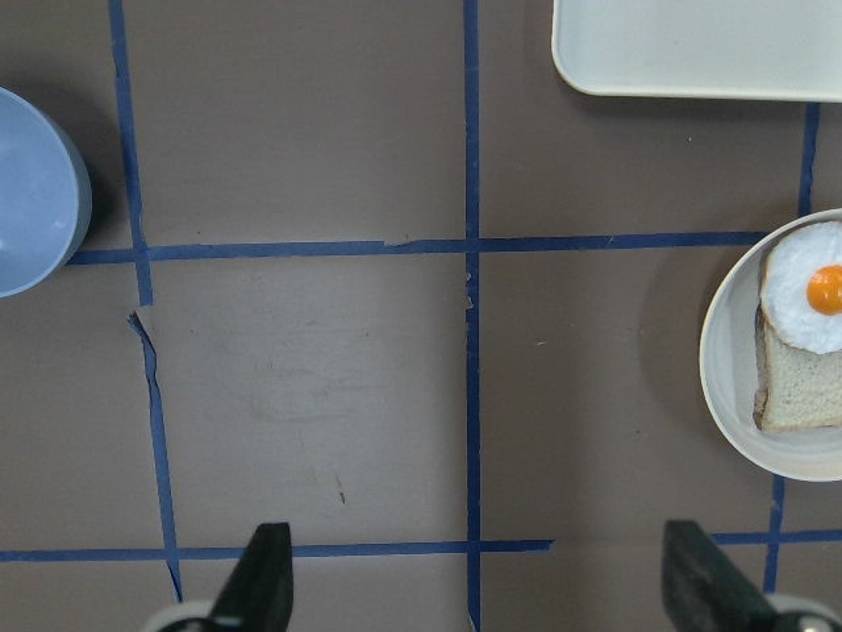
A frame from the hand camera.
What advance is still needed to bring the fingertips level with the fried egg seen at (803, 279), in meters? 0.273
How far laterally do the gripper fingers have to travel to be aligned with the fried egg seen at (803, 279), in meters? 0.249 right
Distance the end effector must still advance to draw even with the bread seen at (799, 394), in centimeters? 28.9
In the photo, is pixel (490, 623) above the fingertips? No.
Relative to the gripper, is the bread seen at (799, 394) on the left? No.
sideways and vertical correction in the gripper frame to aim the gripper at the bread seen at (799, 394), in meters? 0.262 right, then 0.031 down
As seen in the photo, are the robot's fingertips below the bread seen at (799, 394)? Yes.
